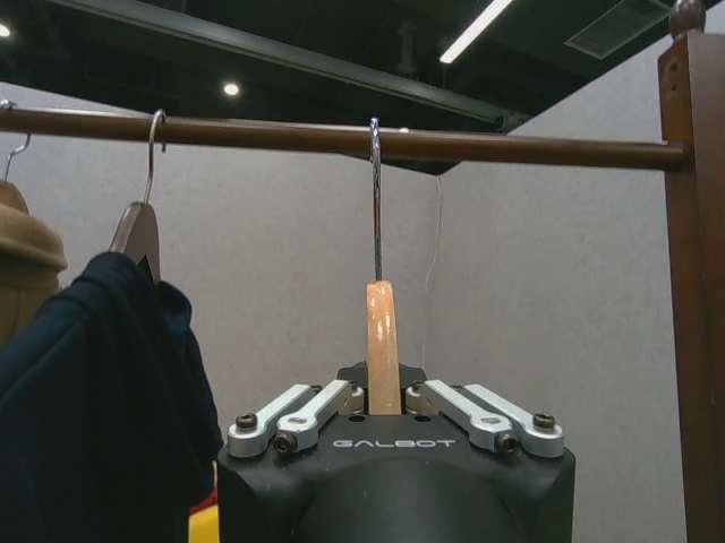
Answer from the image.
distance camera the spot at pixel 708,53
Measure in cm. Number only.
38

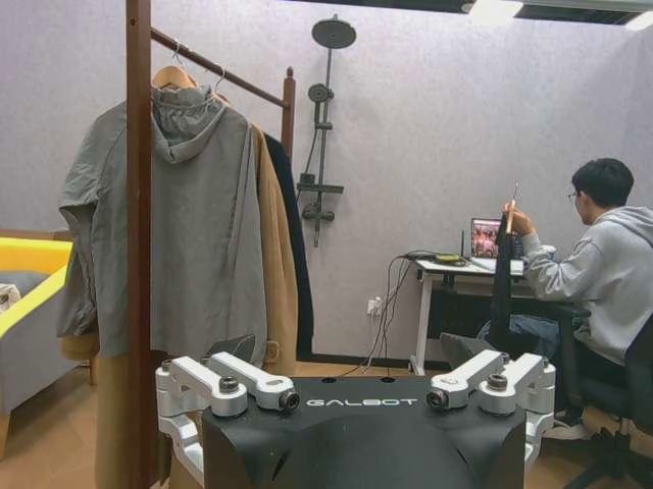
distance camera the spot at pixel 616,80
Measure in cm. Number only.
239

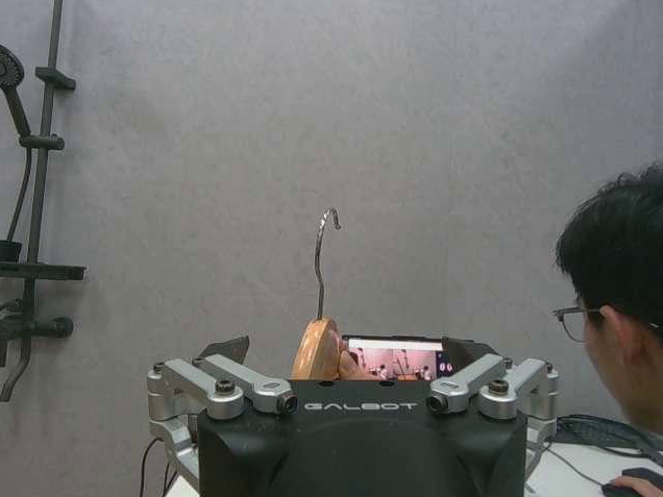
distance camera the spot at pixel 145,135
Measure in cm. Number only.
123

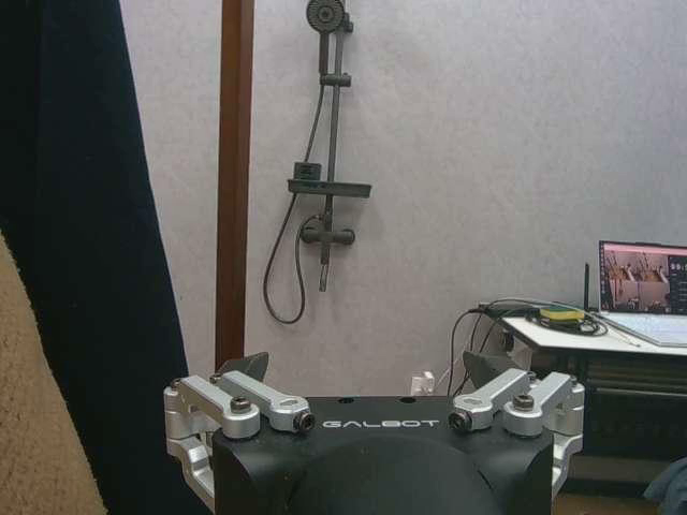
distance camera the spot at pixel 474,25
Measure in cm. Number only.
146

